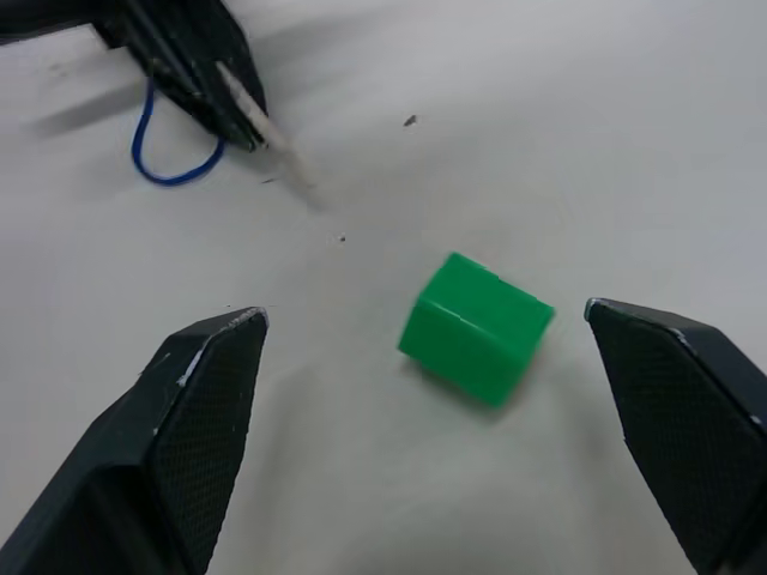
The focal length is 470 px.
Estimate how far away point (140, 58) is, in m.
0.16
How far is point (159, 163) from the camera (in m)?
0.17
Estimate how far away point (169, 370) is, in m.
0.07
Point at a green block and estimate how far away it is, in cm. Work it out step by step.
Position in the image: (475, 328)
Opposite edges: (418, 297), (529, 362)
Apparent size = sqrt((529 - 418)^2 + (362 - 297)^2) = 129 px
Physical size: about 2.8 cm
Distance from the camera = focal length * physical size / apparent size = 470 * 2.8 / 129 = 10.2 cm
